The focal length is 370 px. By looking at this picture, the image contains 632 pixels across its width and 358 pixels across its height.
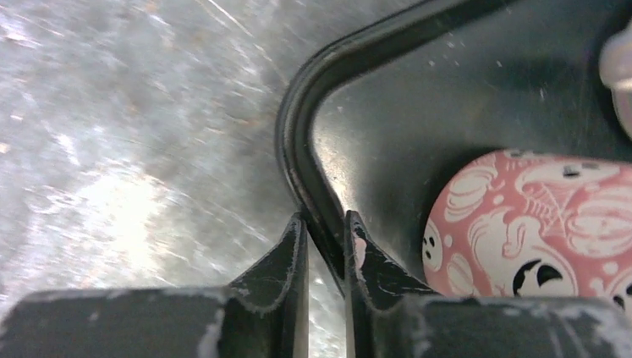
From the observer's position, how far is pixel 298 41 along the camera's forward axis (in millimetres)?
144

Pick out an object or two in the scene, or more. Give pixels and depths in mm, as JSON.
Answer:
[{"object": "black tray", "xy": [306, 98], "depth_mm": 147}, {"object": "grey table", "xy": [95, 140], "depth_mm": 136}]

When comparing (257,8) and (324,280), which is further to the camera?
(324,280)

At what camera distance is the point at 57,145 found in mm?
134

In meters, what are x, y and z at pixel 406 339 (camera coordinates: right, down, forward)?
(0.009, 0.016, 0.036)

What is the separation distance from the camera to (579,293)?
3.65 inches

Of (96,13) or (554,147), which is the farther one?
(554,147)

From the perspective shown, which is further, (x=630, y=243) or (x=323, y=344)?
(x=323, y=344)

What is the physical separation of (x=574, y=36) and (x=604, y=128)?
49 mm

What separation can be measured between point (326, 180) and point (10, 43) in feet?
0.394

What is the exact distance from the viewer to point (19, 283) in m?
0.140

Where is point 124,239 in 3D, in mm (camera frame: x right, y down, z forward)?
(-74, 23, 145)

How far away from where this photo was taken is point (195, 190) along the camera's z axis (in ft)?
0.481

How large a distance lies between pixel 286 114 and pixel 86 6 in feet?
0.255

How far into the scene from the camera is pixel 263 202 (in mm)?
152

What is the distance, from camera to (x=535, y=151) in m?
0.172

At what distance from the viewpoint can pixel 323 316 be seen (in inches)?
6.60

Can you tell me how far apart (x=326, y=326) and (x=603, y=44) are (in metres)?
0.189
